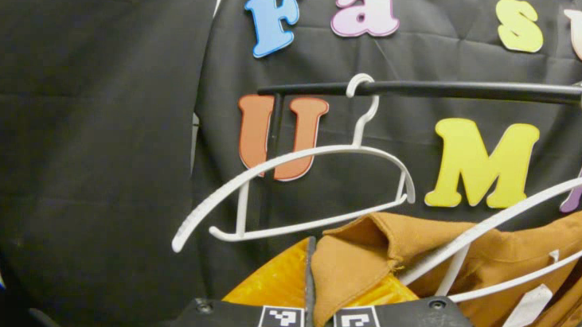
What is the depth value of the spot at pixel column 339, row 312? approx. 73 mm
What's the spatial distance between the spot at pixel column 339, row 312 and the spot at pixel column 269, row 72? approx. 790 mm
Estimate the camera's range to the spot at pixel column 282, row 61. approx. 737 mm
Guess how far the spot at pixel column 269, row 72 is from the lens. approx. 760 mm
Give me the range from the camera to the spot at pixel column 288, row 29. approx. 709 mm
